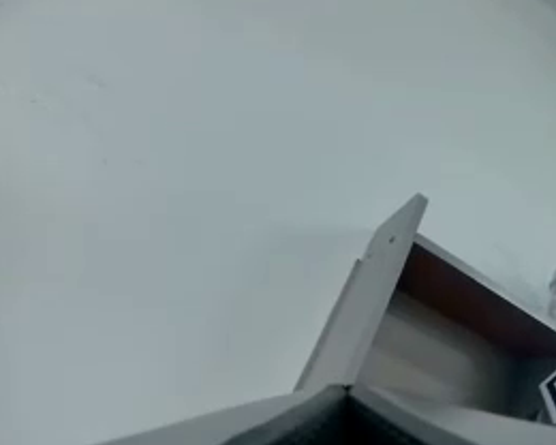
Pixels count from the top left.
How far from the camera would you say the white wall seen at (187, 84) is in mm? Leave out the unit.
496
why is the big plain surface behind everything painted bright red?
it isn't red, it's a pale grey-white.
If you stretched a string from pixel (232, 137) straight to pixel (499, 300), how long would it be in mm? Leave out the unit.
412
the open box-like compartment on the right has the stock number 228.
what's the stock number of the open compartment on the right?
its stock number is 228.
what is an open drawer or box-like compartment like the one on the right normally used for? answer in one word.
storage
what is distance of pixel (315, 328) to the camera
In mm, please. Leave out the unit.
385
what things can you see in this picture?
there's a pale plain surface, an open box-like compartment with a light-coloured panel, and a dark shape with grey edges at the bottom.
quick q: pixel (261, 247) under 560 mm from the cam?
yes
